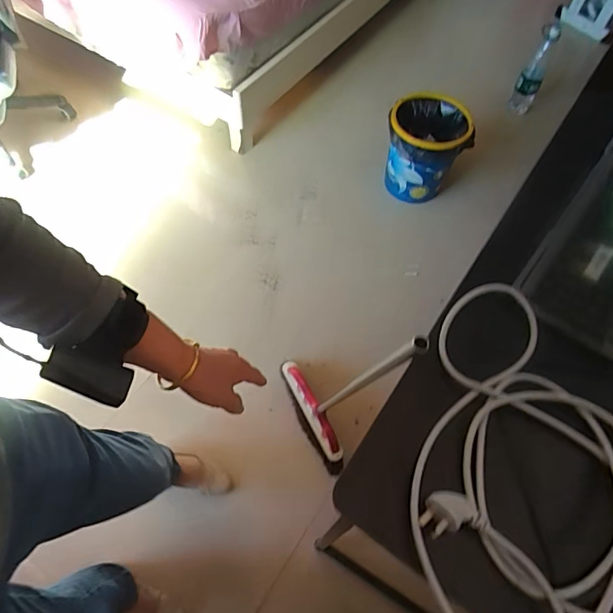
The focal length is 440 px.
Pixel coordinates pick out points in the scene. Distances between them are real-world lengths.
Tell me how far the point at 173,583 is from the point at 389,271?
105.7 cm

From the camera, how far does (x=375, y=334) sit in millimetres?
1415

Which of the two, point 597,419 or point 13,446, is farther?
point 597,419

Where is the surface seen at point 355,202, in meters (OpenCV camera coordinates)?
(0.177, -0.380, 1.618)

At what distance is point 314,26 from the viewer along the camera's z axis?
61.53 inches

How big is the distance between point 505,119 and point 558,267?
1.465m

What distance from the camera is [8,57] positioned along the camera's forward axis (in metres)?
1.464

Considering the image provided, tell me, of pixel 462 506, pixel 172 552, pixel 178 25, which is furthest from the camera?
pixel 178 25

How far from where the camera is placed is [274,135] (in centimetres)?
178.1

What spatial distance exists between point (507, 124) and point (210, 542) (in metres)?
1.781

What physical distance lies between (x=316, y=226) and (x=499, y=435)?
1117 mm

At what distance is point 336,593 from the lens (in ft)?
3.393

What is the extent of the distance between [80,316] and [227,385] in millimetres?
168

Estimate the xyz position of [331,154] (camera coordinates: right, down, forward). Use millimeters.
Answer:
(96, -586, 1707)

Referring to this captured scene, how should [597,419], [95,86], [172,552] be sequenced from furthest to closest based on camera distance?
[95,86]
[172,552]
[597,419]

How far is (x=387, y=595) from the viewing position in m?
1.009

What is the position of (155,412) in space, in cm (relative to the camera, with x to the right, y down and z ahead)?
(-41.4, 28.8, 119.7)

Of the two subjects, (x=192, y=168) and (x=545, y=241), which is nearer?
(x=545, y=241)

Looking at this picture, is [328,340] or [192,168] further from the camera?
[192,168]

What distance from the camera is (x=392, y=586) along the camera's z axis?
100.2cm

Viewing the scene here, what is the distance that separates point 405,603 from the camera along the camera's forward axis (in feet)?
3.261

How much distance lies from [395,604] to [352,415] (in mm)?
441

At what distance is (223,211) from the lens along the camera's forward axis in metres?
1.719
